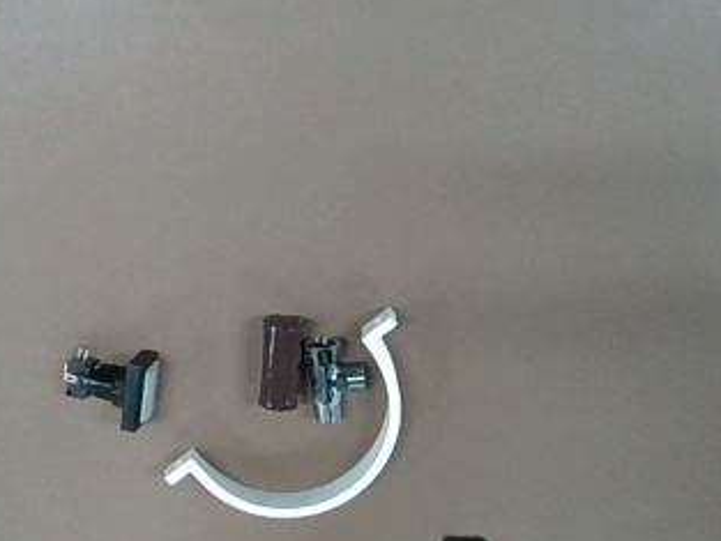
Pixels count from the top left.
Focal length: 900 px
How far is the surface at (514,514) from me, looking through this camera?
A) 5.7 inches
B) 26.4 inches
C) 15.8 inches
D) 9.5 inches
B
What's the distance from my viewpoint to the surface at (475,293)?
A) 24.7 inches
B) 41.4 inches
A
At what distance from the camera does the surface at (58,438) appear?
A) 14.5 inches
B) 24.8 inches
B
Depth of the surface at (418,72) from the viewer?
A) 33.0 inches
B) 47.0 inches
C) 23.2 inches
C
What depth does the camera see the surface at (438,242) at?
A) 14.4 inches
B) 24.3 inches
B
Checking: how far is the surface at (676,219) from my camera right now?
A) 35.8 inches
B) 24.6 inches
B
